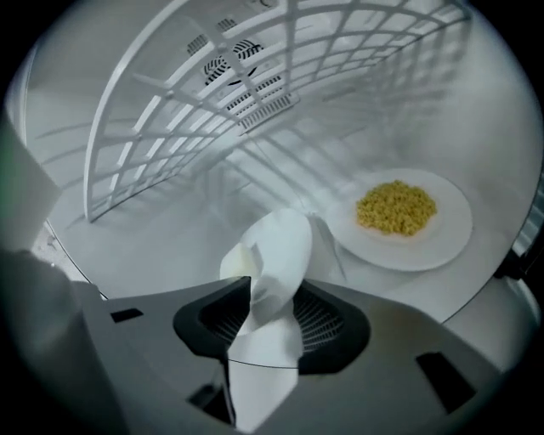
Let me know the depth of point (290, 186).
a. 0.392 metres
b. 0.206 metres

b. 0.206 metres

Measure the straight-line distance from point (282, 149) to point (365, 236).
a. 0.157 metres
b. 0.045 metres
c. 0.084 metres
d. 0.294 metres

a. 0.157 metres

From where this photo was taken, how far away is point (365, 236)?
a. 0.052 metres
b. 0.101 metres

b. 0.101 metres

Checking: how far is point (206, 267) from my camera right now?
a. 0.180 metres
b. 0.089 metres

a. 0.180 metres

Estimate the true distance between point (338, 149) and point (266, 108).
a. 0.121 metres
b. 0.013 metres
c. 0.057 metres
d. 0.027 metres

a. 0.121 metres

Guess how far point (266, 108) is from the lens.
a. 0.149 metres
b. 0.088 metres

a. 0.149 metres

